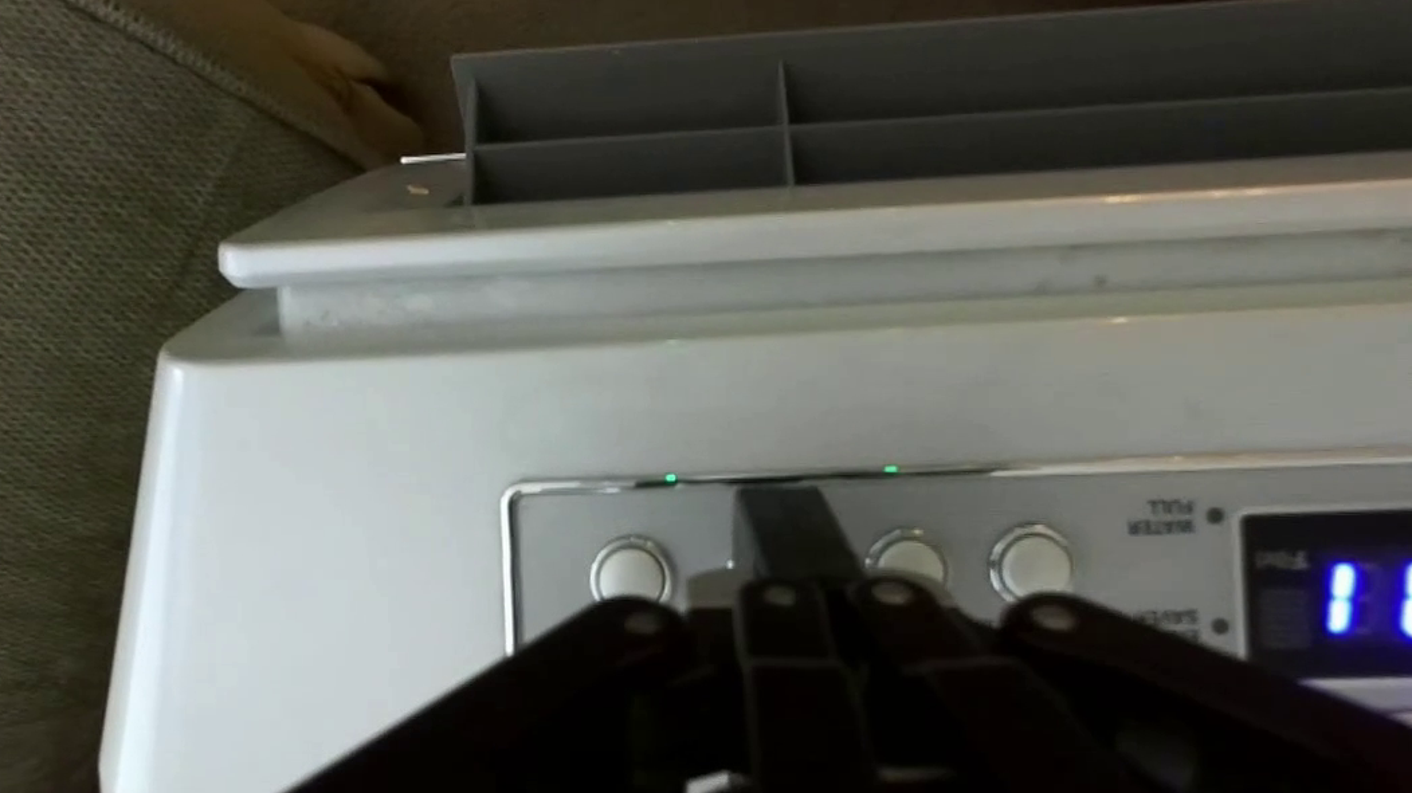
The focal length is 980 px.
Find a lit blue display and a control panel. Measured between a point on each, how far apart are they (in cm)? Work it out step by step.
Lit blue display: pixel (1375, 593), depth ~ 17.5 cm
Control panel: pixel (1099, 499), depth ~ 17.9 cm
Difference in the image plane ~ 5.0 cm
Depth difference = 17.9 - 17.5 = 0.4 cm
Straight-line distance = sqrt(difference in the image plane**2 + depth difference**2) = sqrt(5.0**2 + 0.4**2) = 5.0 cm
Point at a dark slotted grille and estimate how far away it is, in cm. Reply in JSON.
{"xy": [950, 103], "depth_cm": 24.1}
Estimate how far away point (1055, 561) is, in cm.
17.8
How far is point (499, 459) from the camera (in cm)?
19.1
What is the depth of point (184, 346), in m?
0.209
